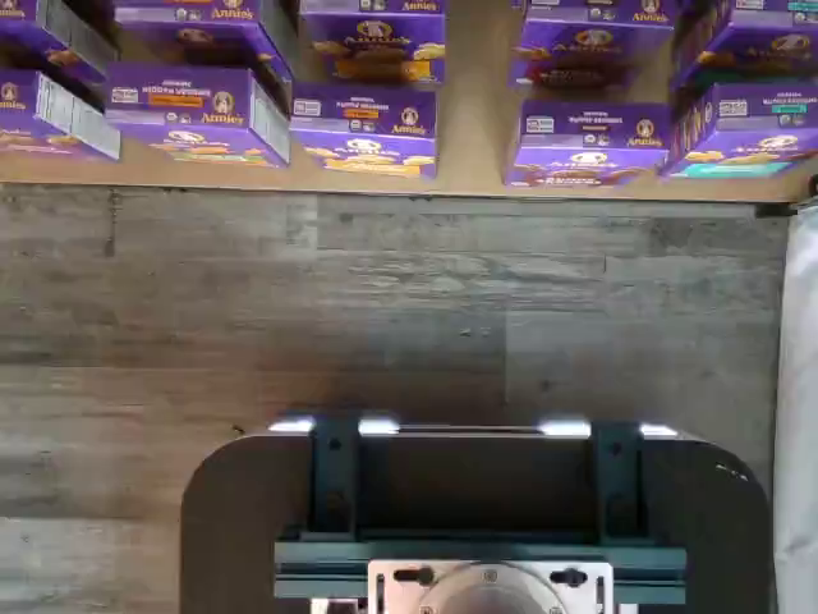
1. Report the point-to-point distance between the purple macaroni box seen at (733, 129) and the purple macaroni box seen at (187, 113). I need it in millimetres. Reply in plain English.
Roughly 510mm.
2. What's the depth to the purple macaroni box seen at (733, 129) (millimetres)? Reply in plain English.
719mm from the camera.
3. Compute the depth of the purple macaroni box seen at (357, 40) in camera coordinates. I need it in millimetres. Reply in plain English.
Its depth is about 793mm.
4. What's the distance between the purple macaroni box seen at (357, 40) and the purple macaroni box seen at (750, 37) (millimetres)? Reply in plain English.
Around 385mm.
